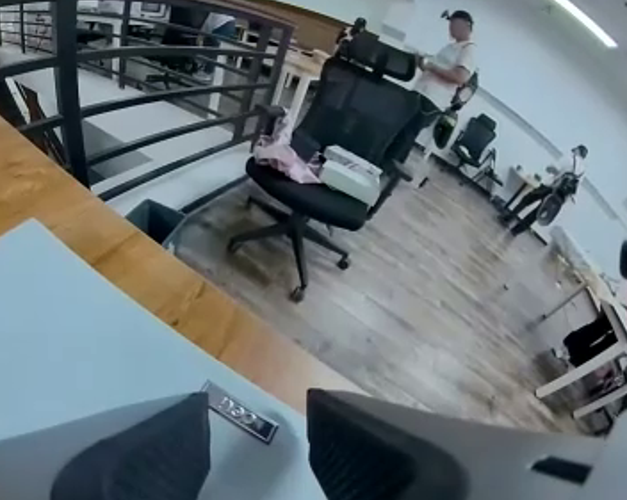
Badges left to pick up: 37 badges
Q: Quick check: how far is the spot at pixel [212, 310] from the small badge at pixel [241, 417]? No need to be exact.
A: 4 inches
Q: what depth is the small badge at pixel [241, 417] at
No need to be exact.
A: 4 inches
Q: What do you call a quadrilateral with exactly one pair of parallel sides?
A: A trapezoid (or trapezium)
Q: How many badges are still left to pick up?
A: There are 37 badges left to pick up.
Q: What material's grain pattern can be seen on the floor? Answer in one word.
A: Wood
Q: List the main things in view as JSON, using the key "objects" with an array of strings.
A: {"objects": ["gripper fingers", "rectangular badge", "office chairs", "pink item on a chair", "pale box on a chair", "black metal railing", "bin", "person in a cap", "desks", "ceiling light"]}
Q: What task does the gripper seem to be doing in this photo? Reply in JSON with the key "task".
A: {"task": "reaching for the small rectangular badge on the pale surface"}
